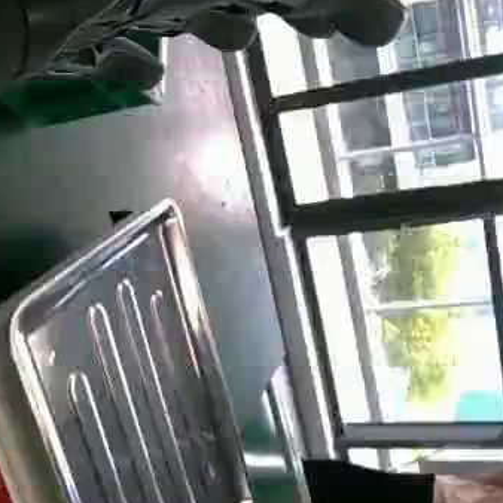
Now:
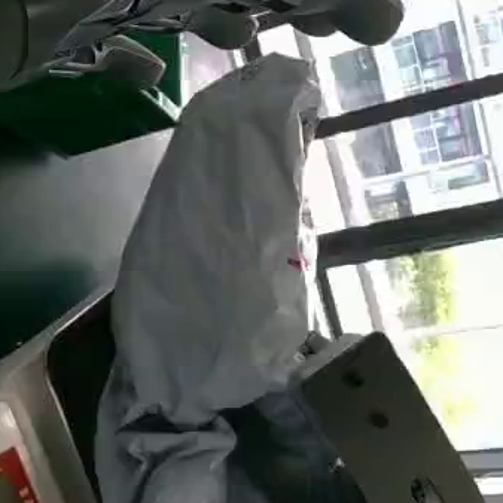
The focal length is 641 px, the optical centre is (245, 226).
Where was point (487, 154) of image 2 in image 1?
[475, 132]
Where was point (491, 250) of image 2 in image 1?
[471, 228]
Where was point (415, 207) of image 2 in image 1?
[401, 181]
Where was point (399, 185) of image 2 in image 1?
[387, 158]
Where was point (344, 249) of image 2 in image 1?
[325, 220]
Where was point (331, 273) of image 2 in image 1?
[311, 243]
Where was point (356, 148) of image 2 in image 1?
[346, 119]
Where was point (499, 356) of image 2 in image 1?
[469, 332]
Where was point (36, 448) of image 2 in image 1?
out of view
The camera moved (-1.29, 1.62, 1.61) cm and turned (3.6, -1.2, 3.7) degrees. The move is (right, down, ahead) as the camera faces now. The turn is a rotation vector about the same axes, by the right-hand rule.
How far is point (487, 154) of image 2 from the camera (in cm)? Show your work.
In image 1: (475, 132)
Lens distortion: small
With the camera's turn undone = (475, 132) rotated by (-3.6, 1.2, -3.7) degrees = (483, 157)
Shift in x = 483 − 487 = -4 px, too small to triangulate
Depth ≈ 268.0 cm
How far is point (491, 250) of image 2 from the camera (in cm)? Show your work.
In image 1: (471, 228)
Lens distortion: small
With the camera's turn undone = (471, 228) rotated by (-3.6, 1.2, -3.7) degrees = (488, 253)
Shift in x = 488 − 491 = -3 px, too small to triangulate
Depth ≈ 279.8 cm
